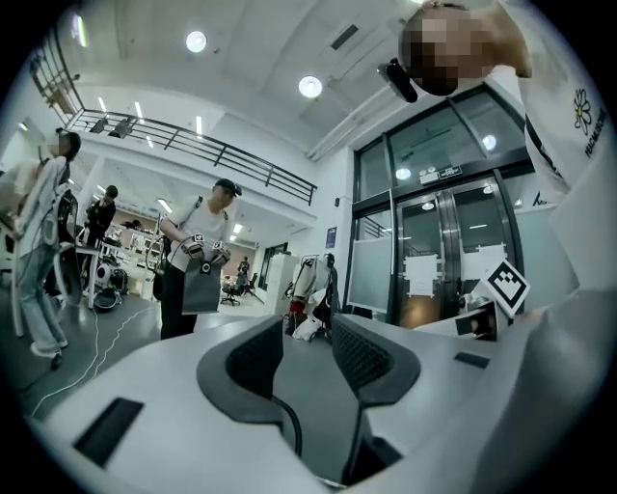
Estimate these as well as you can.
Depth-wise, the surface at column 391, row 255 exceeds the grey bag at column 197, row 270 by 1.3 m.
The surface at column 350, row 265 appears at a camera distance of 2.9 m.
Looking through the camera, the surface at column 416, row 194 is about 2.0 m away.
From the lens, the surface at column 226, row 162 is about 2.9 m away.
From the lens, the surface at column 334, row 154 is about 3.9 m away.
